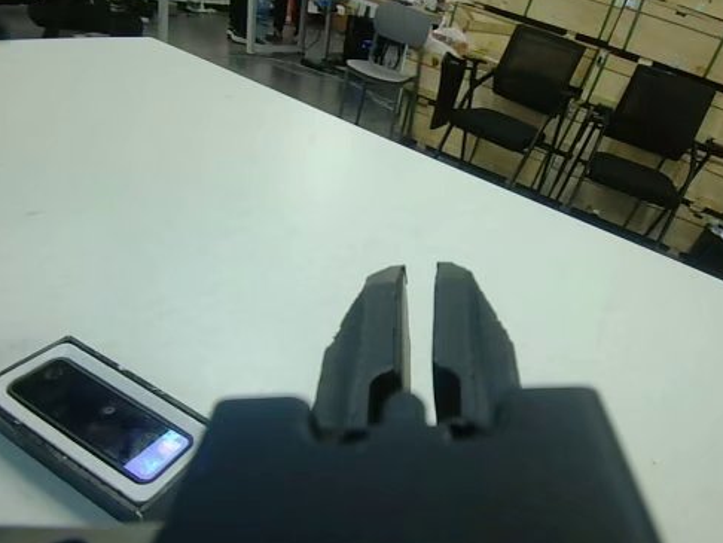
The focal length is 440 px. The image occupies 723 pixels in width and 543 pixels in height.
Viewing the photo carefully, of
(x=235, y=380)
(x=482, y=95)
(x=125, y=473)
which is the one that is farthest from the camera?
(x=482, y=95)

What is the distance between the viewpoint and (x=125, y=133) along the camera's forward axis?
1.730ft

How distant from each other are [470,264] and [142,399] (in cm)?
30.6

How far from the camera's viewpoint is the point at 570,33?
7.578 feet

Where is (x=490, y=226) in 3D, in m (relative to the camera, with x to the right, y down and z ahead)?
(0.152, -0.053, 0.512)

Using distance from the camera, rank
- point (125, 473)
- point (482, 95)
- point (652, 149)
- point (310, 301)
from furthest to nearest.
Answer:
point (482, 95) > point (652, 149) > point (310, 301) > point (125, 473)

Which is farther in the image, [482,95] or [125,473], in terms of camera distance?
[482,95]

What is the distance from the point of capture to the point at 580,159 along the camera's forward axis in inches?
90.31

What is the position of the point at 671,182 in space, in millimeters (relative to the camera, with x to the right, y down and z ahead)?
(1534, -448, 2036)

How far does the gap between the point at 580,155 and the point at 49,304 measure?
2.55m

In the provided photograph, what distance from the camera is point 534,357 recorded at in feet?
1.10

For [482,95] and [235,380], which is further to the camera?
[482,95]

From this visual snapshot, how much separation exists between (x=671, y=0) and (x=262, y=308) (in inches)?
104.84

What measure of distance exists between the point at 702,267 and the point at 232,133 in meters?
2.56

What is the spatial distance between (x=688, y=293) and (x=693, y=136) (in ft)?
6.67

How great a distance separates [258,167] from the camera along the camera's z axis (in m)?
0.52

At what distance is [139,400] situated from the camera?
0.743 ft

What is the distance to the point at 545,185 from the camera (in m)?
2.48

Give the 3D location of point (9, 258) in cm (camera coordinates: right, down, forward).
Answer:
(-23.7, -0.8, 32.9)

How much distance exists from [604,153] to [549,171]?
31.2cm

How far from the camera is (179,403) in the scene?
0.747 ft

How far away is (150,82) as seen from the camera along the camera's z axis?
0.68 m

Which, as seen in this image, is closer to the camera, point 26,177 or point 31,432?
point 31,432
